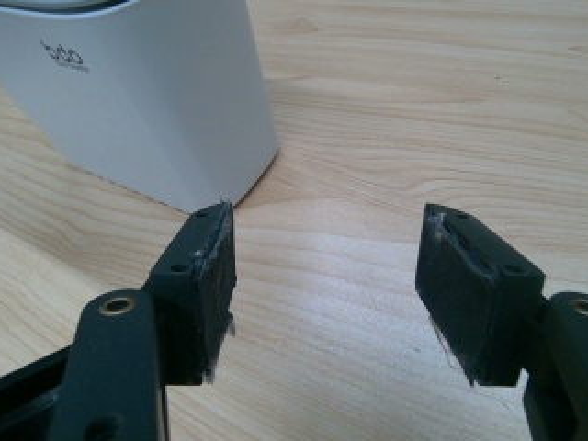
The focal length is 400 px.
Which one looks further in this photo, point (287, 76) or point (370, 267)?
point (287, 76)

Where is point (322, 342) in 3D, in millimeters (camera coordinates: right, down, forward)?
(11, 49, 161)

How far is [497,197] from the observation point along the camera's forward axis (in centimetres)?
18.8

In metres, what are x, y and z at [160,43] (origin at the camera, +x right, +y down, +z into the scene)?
(-0.046, -0.061, 0.136)

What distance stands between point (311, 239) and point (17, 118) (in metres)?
0.272

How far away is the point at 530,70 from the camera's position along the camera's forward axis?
0.238 meters

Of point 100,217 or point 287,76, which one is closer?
point 100,217

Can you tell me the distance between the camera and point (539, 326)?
68 mm

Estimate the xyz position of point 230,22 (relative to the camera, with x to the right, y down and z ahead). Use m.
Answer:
(-0.025, -0.079, 0.159)

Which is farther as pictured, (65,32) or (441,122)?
(441,122)

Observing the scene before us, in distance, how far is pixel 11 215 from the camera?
24.3 cm

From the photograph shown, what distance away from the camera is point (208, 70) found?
157 mm

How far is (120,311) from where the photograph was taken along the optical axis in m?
0.067

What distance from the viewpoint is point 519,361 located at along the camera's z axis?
0.073 m

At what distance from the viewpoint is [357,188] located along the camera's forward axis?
206 mm

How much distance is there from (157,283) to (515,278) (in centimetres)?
6.3

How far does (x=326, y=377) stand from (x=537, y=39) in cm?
25.2

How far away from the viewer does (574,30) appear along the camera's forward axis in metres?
0.256

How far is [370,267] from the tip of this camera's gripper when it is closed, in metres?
0.071

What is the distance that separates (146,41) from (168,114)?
29 mm

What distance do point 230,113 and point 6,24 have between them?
8.8 centimetres

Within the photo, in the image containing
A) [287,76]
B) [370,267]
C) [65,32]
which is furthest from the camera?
[287,76]

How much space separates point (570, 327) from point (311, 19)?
32.1 centimetres

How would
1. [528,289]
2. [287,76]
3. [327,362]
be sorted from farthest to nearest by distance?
[287,76] → [327,362] → [528,289]

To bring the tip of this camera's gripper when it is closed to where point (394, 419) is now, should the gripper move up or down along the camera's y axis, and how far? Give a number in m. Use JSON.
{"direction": "down", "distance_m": 0.063}

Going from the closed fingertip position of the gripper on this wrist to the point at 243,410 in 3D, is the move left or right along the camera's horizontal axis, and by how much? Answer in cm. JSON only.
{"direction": "left", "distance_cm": 2.8}

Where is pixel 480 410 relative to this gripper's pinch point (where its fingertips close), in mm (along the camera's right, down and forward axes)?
(55, 59, 24)
